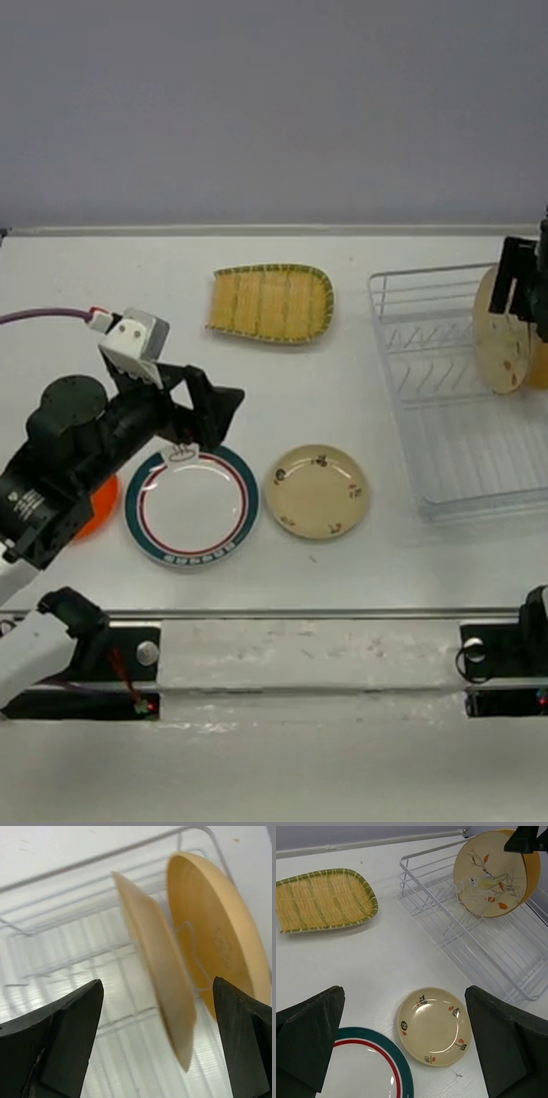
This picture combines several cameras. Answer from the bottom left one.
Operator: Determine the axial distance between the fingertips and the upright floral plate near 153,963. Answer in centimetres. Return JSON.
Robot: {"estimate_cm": 1.1}
